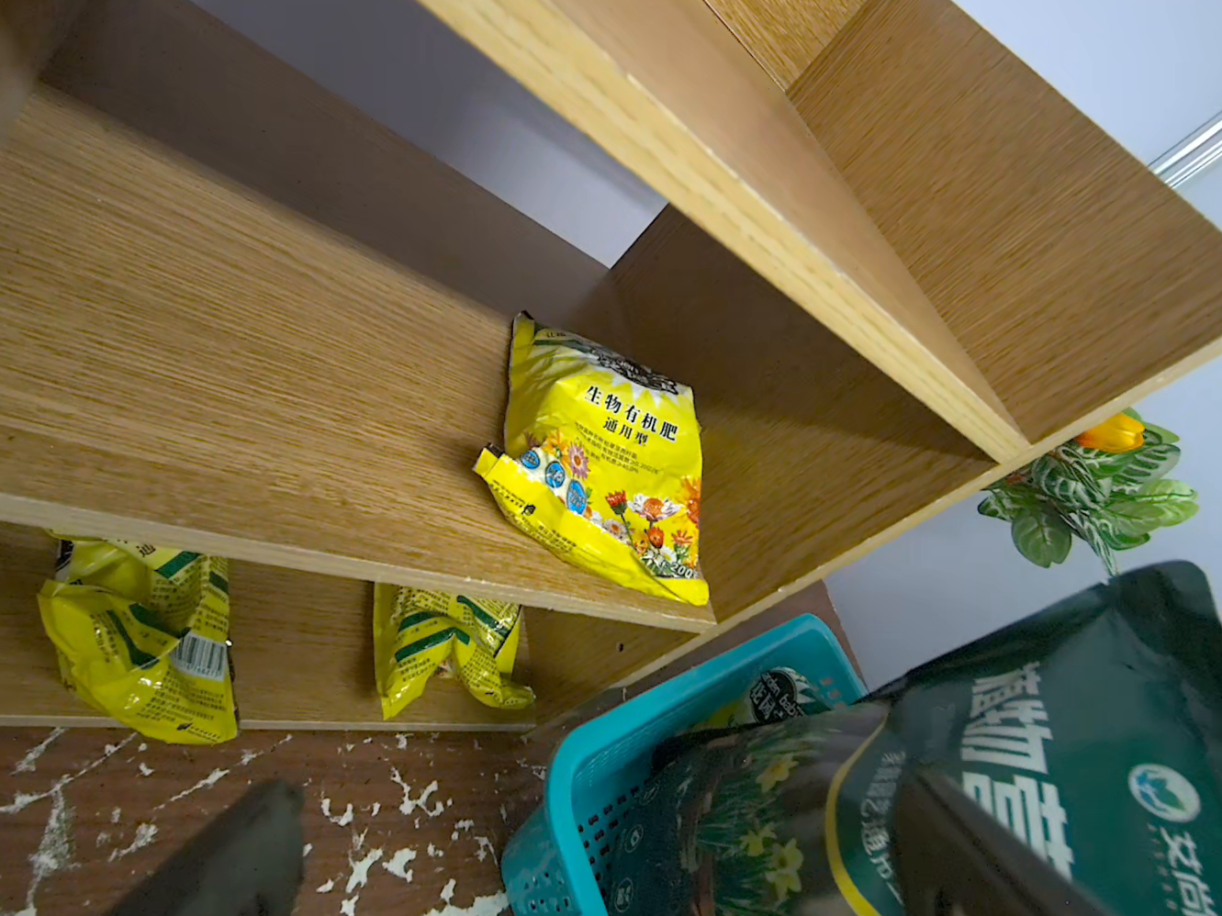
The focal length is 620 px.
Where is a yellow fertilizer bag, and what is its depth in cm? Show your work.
Pixel: (594, 476)
Endpoints: (569, 562), (648, 369)
Size in the image = √((648 - 569)² + (562 - 369)²) = 209 px
Real size ≈ 9.4 cm
Distance = focal length · real size / size in the image = 620 · 9.4 / 209 = 27.9 cm
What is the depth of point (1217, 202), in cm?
69.1
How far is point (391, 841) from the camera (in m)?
0.318
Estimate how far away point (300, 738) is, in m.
0.317
